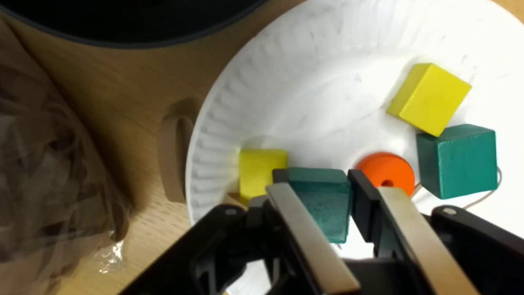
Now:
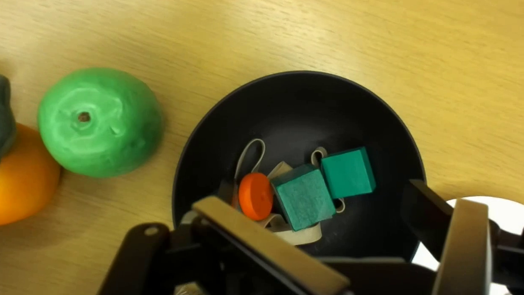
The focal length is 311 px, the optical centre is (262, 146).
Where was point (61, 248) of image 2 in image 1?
out of view
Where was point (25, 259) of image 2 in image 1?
out of view
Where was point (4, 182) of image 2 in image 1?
out of view
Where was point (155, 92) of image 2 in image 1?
out of view
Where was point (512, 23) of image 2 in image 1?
out of view
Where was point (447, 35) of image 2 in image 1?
out of view
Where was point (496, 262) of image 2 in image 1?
on the gripper
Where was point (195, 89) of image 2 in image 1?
out of view
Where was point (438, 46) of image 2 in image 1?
out of view
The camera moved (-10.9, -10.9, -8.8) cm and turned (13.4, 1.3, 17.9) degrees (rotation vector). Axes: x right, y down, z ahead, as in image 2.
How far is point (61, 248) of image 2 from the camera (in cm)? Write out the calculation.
In image 1: out of view, so can't triangulate
Depth by eye ≈ 25.6 cm
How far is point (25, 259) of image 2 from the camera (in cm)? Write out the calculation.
In image 1: out of view, so can't triangulate
Depth by eye ≈ 25.4 cm
